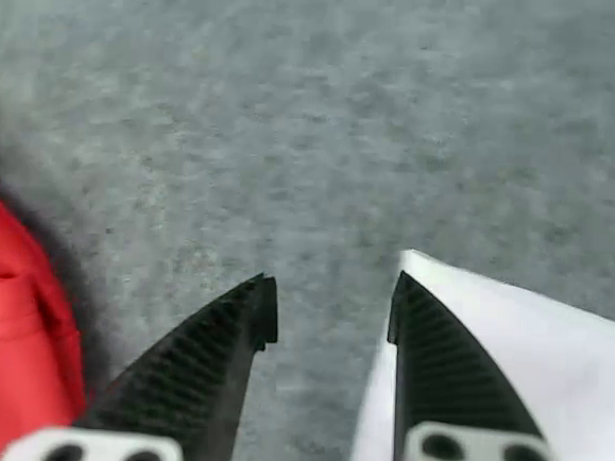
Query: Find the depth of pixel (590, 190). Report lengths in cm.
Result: Pixel (590, 190) sits about 18.5 centimeters away.
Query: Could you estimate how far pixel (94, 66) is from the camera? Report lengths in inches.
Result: Around 6.5 inches.
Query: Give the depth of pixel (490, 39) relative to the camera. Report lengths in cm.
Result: It's 17.7 centimeters away.
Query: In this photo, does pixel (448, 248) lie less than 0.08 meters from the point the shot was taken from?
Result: No
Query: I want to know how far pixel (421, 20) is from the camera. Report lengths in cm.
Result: The camera is 17.4 centimeters from pixel (421, 20).
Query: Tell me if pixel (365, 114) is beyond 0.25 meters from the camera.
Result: No
